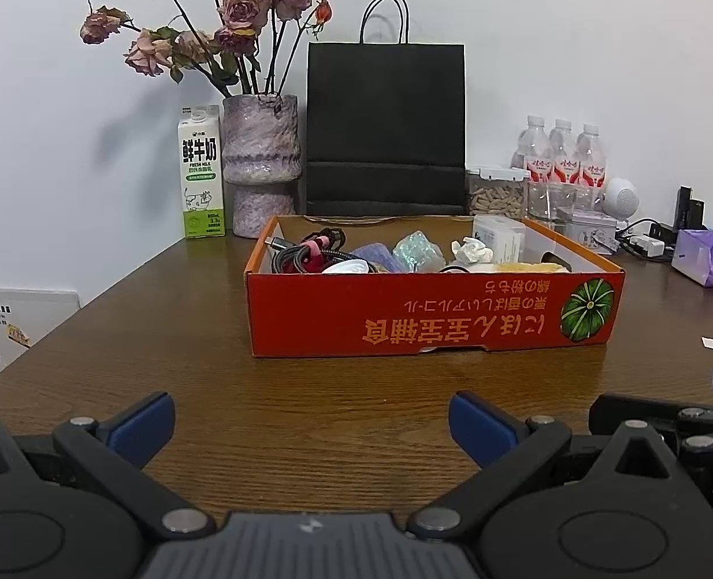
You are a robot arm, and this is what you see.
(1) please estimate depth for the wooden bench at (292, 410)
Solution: The wooden bench at (292, 410) sits about 27.4 cm away.
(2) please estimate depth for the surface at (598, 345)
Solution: The surface at (598, 345) sits about 35.9 cm away.
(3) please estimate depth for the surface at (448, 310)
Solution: The surface at (448, 310) sits about 32.9 cm away.
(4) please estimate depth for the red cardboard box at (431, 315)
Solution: The red cardboard box at (431, 315) sits about 33.0 cm away.
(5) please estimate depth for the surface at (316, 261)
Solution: The surface at (316, 261) sits about 37.9 cm away.
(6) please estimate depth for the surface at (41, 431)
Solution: The surface at (41, 431) sits about 22.2 cm away.
